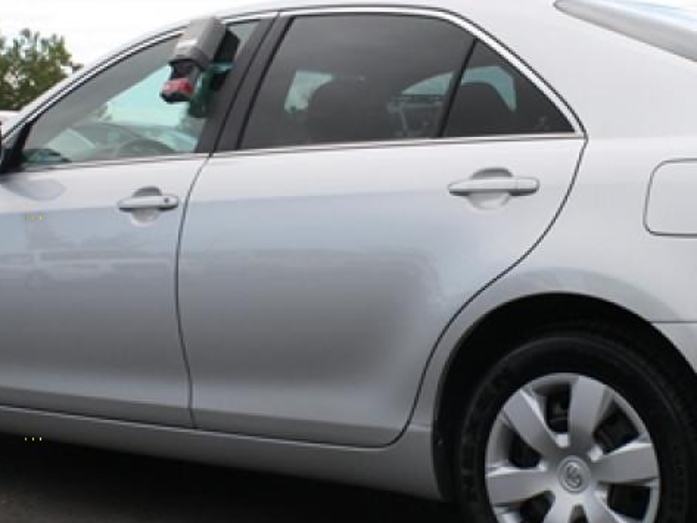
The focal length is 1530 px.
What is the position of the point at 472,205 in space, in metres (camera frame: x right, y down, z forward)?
(0.32, -0.14, 3.93)

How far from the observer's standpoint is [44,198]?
5.09 metres

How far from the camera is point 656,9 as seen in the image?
14.8 ft

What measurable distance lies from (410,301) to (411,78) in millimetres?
675

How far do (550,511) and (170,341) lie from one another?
1394mm

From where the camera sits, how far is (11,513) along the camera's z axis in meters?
5.08

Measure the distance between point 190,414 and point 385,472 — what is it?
0.73 m

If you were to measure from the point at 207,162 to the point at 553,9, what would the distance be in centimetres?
117

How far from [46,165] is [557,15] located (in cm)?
196

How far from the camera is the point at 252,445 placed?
175 inches

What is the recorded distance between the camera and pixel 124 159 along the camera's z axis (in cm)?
492

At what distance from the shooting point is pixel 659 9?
14.8ft

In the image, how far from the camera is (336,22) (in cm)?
454

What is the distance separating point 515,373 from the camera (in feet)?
12.4

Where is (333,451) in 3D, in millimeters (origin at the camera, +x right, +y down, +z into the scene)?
(-40, 525, 4234)

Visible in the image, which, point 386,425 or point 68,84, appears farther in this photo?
point 68,84

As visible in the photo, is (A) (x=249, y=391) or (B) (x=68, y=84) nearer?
(A) (x=249, y=391)

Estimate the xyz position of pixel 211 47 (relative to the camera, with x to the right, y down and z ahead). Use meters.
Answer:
(-0.42, -0.66, 4.77)

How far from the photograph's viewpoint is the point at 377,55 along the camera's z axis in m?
4.40

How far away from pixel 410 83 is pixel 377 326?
2.32 feet
